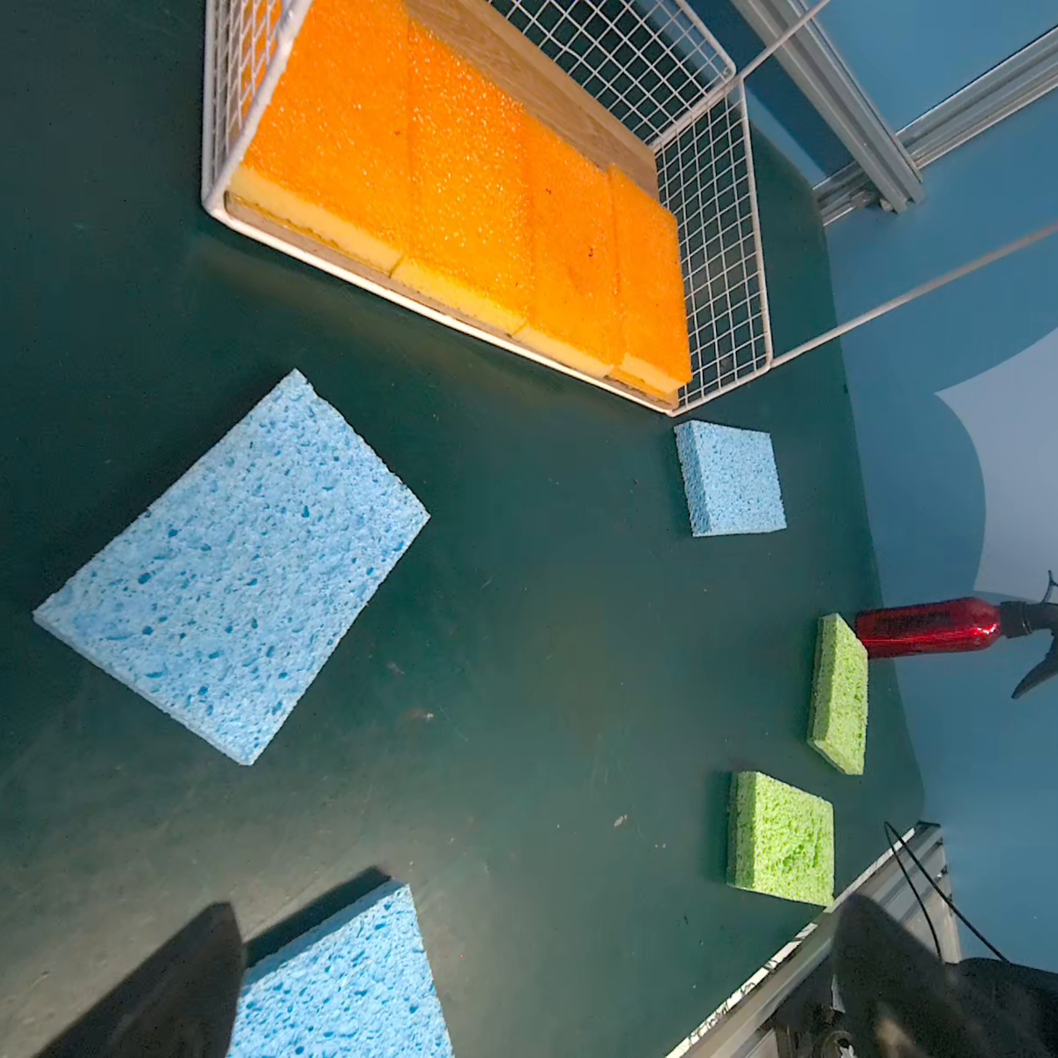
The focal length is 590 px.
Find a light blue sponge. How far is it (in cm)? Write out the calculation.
Position in the image: (722, 457)
Opposite edges: (721, 426), (740, 532)
Span in the image = √((740 − 721)² + (532 − 426)²) = 108 px
True span ≈ 7.7 cm
Distance from the camera = focal length × true span ÷ span in the image = 590 × 7.7 ÷ 108 = 42.1 cm
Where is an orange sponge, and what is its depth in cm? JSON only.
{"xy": [323, 174], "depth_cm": 22.7}
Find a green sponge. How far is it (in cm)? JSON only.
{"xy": [781, 821], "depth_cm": 41.3}
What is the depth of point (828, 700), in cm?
50.3
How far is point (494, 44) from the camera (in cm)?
33.9
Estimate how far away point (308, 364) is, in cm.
24.9
